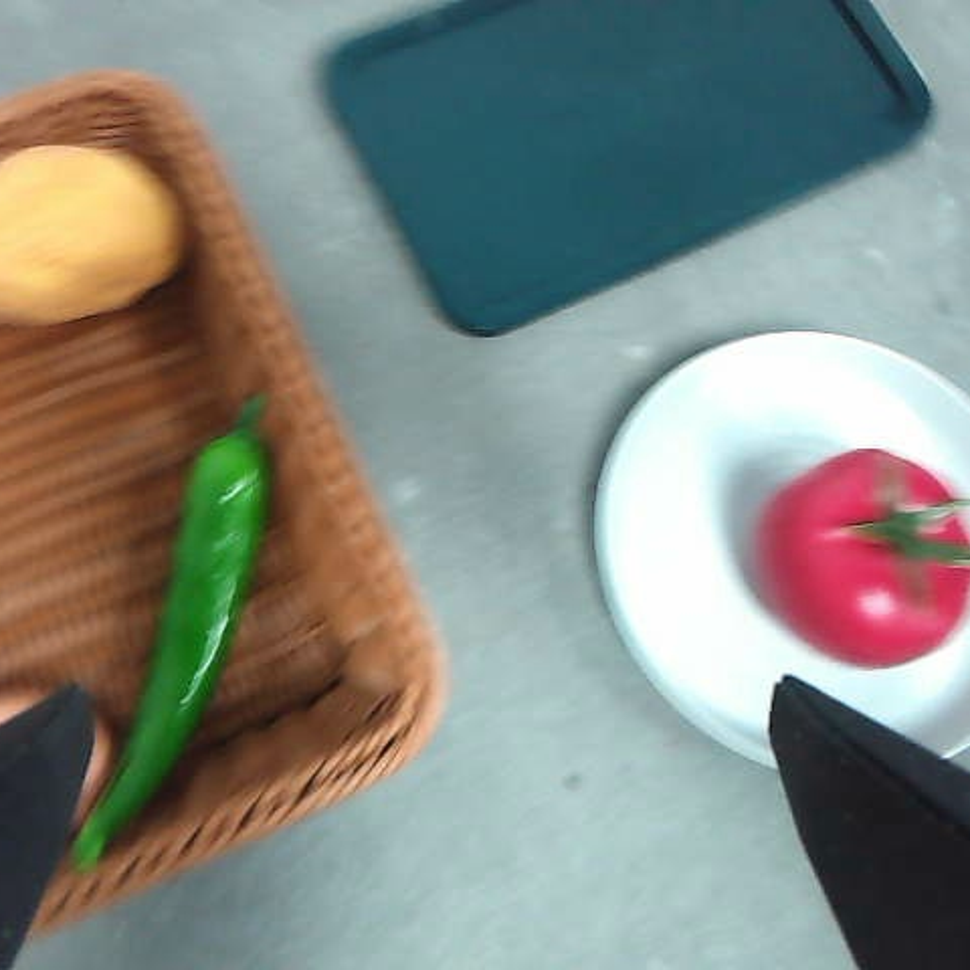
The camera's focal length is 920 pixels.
Input: Were the tomato near (867,556) exchanged with an item placed at the very middle of the picture, in which direction, right or left, would the item be carried?
(A) right
(B) left
Output: A
Input: Of the green pepper near (225,506) and the tomato near (867,556), how many sit further right in the photo than the tomato near (867,556): none or one?
(A) one
(B) none
Output: B
Input: With pixel columns counted from the left edge, is the plate near (768,405)'s column minus the centre column negative or positive?
(A) negative
(B) positive
Output: B
